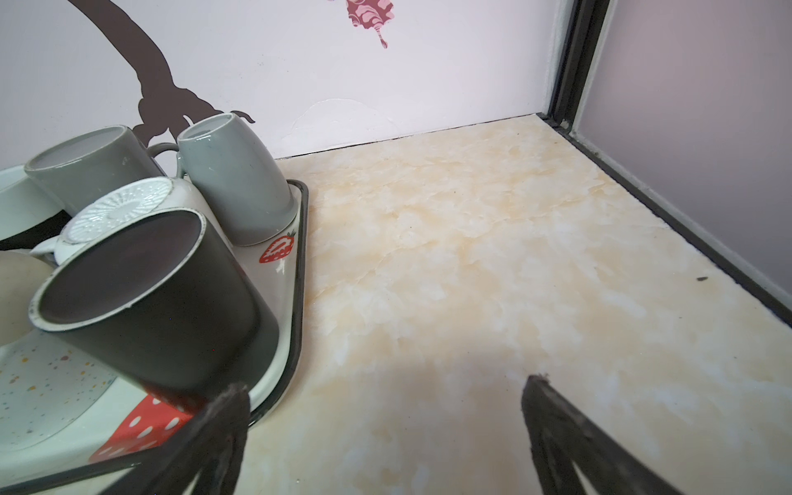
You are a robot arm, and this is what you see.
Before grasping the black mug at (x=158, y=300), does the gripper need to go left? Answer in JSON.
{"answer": true}
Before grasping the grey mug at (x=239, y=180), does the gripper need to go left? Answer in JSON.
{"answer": true}
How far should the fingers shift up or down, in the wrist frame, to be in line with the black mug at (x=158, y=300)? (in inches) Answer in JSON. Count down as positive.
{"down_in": -0.3}
